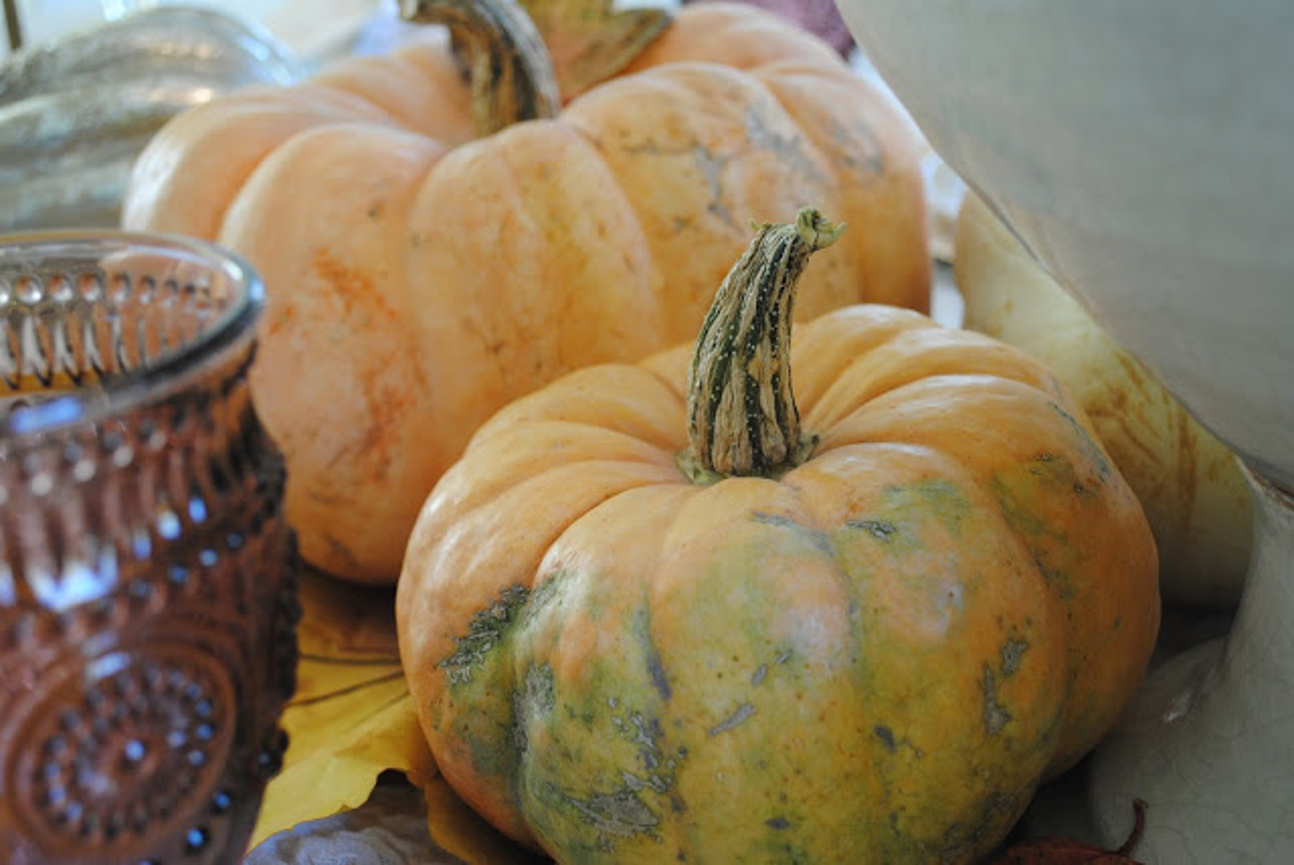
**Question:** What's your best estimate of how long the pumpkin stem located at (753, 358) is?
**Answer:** Roughly 2.2 inches

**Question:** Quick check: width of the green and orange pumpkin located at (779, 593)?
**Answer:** Roughly 5.8 inches

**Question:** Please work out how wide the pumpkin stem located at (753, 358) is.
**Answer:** Roughly 0.8 inches

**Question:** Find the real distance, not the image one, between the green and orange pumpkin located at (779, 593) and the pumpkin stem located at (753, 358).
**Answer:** Roughly 2.3 inches

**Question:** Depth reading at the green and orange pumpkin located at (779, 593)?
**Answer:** Roughly 14.8 inches

